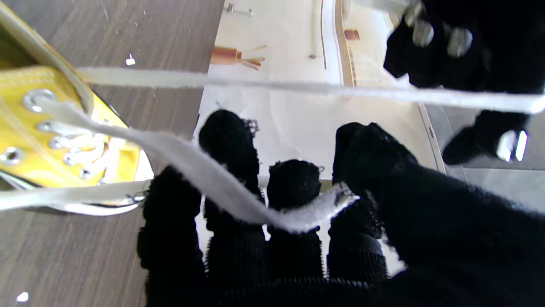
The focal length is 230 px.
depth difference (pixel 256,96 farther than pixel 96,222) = 342 millimeters.
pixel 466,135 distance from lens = 166 millimeters.
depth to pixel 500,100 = 129 millimeters.
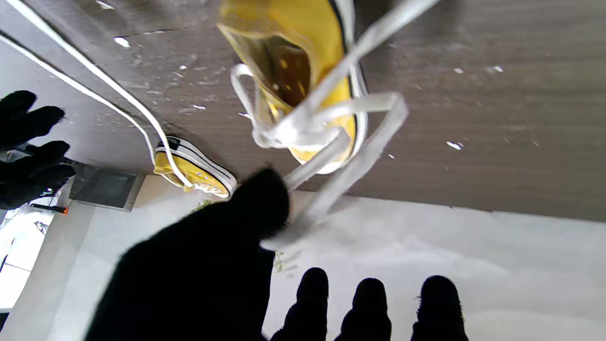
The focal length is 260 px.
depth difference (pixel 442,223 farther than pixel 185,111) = 162 millimeters.
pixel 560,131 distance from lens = 229 millimeters.
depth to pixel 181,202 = 689 millimeters.
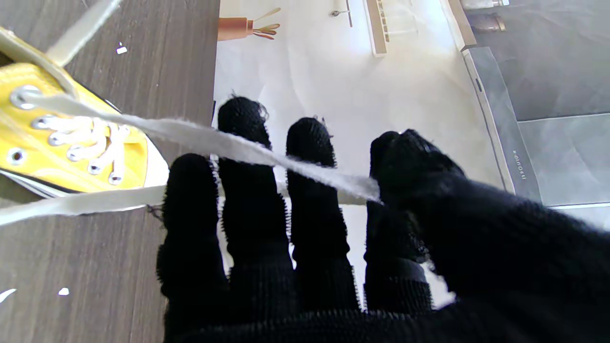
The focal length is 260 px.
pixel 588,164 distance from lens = 527 millimeters.
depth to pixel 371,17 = 577 millimeters.
